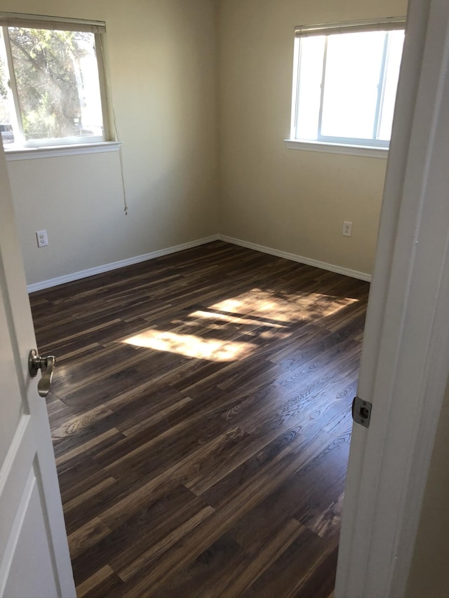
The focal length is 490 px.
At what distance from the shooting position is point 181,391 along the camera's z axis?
2.55 m

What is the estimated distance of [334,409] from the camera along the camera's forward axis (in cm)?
240

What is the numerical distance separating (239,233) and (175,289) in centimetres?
136

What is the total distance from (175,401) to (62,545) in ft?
4.13

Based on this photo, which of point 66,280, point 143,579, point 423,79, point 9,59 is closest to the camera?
point 423,79

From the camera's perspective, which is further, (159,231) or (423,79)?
(159,231)

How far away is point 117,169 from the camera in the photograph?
407cm

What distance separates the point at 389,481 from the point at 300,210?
11.9 ft

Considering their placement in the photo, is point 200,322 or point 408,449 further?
point 200,322

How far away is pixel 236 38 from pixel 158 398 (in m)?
3.35

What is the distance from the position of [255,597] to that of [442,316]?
1.22 m

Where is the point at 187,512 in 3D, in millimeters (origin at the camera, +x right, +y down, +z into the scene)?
(-139, 803, 1831)

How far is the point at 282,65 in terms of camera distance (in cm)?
401

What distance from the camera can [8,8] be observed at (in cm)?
315

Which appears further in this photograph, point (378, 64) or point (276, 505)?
point (378, 64)

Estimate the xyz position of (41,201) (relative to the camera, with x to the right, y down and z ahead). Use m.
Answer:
(-1.38, -0.74, 3.66)

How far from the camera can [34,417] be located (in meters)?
1.07

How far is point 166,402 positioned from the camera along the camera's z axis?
2461 mm

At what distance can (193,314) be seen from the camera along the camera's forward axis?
11.3 feet

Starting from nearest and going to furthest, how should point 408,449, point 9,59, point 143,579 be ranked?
point 408,449, point 143,579, point 9,59

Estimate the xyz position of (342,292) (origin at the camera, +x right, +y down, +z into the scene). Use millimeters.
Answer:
(918, -49, 3797)

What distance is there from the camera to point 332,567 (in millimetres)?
1615

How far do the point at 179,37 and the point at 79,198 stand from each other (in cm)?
165
